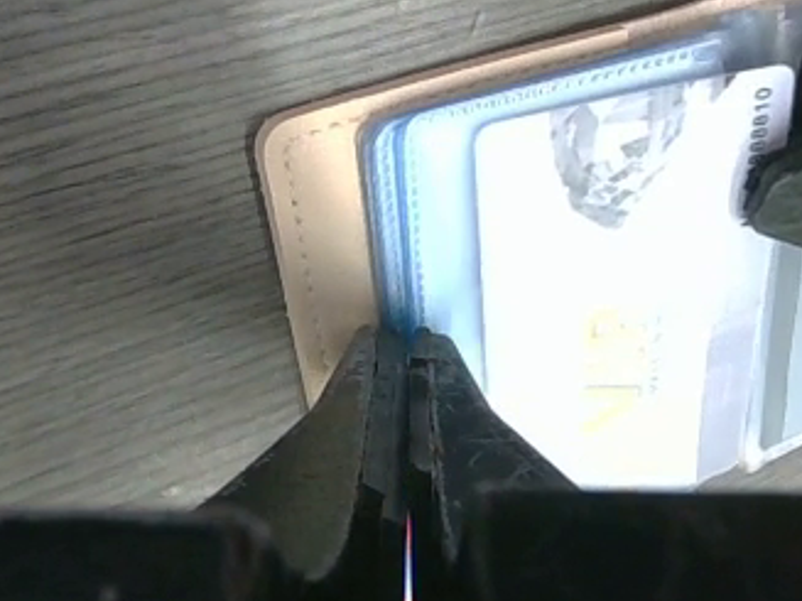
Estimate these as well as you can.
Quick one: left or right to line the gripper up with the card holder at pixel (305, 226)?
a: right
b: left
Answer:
b: left
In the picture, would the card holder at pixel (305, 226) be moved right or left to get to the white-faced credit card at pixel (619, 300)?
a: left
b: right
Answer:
b: right
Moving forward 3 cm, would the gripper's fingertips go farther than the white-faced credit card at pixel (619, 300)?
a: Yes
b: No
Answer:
a: Yes
